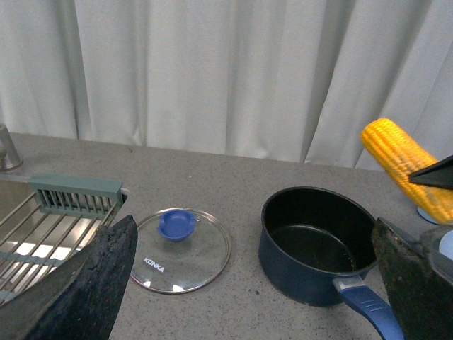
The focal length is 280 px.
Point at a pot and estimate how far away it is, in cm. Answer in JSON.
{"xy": [316, 255], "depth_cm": 45.6}
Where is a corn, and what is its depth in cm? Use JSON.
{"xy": [398, 154], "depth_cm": 28.3}
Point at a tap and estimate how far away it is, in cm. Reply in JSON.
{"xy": [10, 159], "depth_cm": 61.6}
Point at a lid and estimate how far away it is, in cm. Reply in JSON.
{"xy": [182, 253], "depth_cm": 45.0}
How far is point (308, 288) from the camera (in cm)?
36.4
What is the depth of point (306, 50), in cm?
55.8
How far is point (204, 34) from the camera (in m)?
0.566
